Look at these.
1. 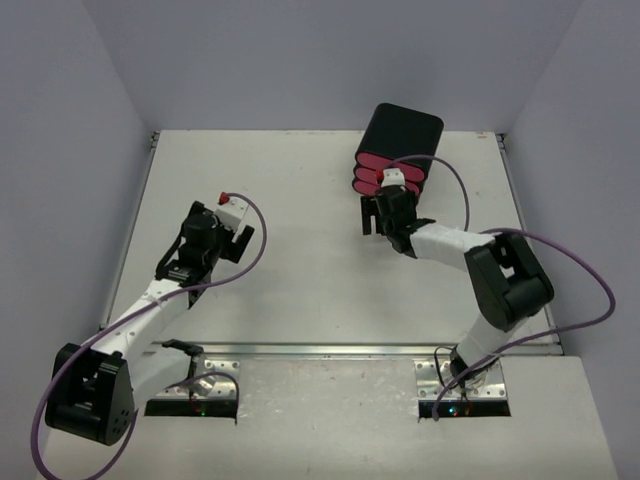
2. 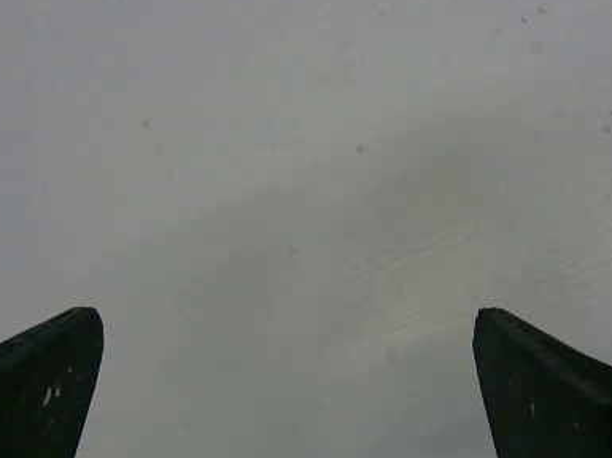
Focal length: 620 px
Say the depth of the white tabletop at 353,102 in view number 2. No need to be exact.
about 11 inches
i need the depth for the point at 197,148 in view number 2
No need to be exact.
about 13 inches
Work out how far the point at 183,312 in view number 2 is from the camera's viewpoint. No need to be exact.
about 12 inches
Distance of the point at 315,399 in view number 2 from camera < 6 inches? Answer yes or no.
no
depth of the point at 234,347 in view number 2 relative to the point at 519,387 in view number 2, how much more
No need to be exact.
about 7 inches
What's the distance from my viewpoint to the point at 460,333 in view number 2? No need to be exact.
about 10 inches
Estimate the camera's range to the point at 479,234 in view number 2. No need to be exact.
about 10 inches
